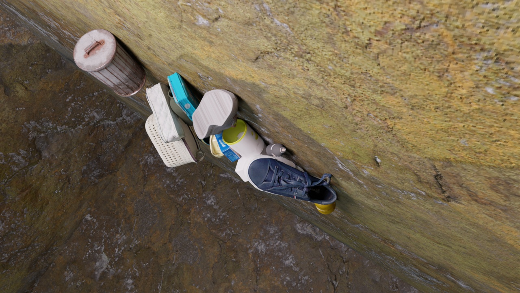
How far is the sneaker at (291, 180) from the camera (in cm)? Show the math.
Edges: (247, 168), (336, 193)
True size across the line of sight: about 26.0 cm
Size in the image = sqrt((336 - 247)^2 + (193 - 168)^2) = 92 px
Focal length: about 370 px
Depth = focal length * true size / size in the image = 370 * 26.0 / 92 = 104.6 cm
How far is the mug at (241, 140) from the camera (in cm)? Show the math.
Edges: (230, 127), (257, 154)
True size across the line of sight: about 11.3 cm
Size in the image = sqrt((257 - 230)^2 + (154 - 127)^2) = 38 px
Depth = focal length * true size / size in the image = 370 * 11.3 / 38 = 110.0 cm
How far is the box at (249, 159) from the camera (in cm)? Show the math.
Edges: (235, 166), (285, 149)
True size across the line of sight: about 16.2 cm
Size in the image = sqrt((285 - 235)^2 + (166 - 149)^2) = 53 px
Depth = focal length * true size / size in the image = 370 * 16.2 / 53 = 113.1 cm
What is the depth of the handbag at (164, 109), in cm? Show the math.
Edges: (155, 84), (175, 141)
True size across the line of sight: about 19.9 cm
Size in the image = sqrt((175 - 155)^2 + (141 - 84)^2) = 60 px
Depth = focal length * true size / size in the image = 370 * 19.9 / 60 = 122.7 cm
